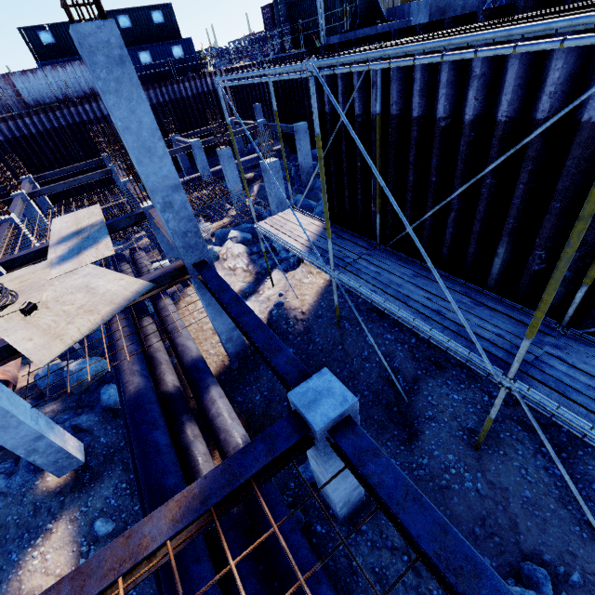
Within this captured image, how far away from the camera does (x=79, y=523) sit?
23.1ft

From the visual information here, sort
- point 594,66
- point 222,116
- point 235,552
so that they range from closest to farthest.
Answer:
point 594,66 < point 235,552 < point 222,116

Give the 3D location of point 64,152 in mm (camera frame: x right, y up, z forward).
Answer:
(-17992, 11241, 22984)

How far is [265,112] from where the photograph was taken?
33812mm

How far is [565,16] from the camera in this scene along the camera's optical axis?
7.63 ft

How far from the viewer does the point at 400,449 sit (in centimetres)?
627

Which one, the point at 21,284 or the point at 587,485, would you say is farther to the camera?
the point at 21,284

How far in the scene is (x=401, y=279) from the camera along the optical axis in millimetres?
6434

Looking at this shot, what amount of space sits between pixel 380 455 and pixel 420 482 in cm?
355

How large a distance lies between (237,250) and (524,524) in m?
13.0

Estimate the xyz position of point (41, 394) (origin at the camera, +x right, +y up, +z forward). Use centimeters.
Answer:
(-2372, -900, 2755)

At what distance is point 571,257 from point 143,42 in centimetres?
3613

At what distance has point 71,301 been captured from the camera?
6.42 m

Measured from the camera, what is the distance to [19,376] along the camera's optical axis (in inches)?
483

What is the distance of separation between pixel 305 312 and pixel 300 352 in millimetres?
1266

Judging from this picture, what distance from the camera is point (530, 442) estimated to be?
5633mm

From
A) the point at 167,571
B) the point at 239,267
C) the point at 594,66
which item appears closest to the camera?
the point at 594,66

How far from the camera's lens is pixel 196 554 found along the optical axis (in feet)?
14.5

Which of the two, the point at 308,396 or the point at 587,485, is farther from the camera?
the point at 587,485

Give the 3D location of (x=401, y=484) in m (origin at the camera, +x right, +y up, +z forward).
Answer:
(0.99, -1.79, 2.84)

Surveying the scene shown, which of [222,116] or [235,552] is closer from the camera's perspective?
[235,552]

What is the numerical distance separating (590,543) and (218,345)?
8962mm

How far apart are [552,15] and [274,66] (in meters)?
4.37
